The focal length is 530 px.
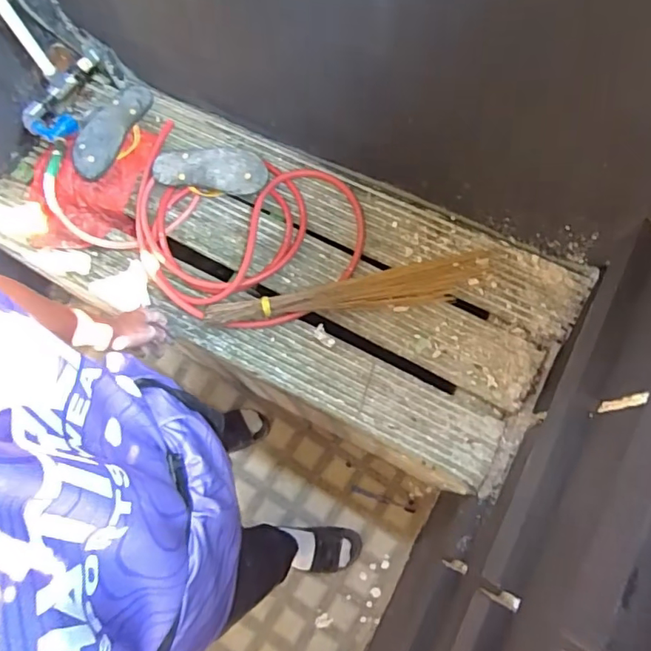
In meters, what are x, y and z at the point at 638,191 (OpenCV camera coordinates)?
(0.476, -0.203, 0.809)

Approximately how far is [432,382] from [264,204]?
0.509 m

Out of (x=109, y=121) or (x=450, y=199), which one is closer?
(x=450, y=199)

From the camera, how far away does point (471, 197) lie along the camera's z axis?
1.014 meters

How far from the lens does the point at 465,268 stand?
1.052 metres

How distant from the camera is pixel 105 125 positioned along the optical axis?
1.149 m

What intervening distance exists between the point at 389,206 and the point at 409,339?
0.926 feet

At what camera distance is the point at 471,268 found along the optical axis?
1.054 metres

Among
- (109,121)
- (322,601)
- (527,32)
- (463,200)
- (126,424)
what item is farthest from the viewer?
(322,601)

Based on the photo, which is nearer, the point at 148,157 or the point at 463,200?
the point at 463,200

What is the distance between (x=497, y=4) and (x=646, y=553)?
0.639 m

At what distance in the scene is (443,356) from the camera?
40.98 inches

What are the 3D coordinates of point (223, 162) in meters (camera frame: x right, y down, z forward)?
(-0.210, -0.334, 1.090)

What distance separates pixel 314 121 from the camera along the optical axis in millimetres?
1022

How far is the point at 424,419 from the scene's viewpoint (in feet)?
3.334

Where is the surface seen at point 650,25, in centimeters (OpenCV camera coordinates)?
(38.3, -35.3, 62.7)

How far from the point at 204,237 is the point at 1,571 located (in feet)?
3.052

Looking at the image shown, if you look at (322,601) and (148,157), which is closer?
(148,157)

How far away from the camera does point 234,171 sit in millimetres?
1085

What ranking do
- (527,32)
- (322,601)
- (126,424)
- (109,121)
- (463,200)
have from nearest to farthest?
(126,424), (527,32), (463,200), (109,121), (322,601)

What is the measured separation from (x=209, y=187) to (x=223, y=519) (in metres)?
0.731

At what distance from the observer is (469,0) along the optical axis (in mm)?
676

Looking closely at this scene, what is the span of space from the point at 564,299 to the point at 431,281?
0.260 metres
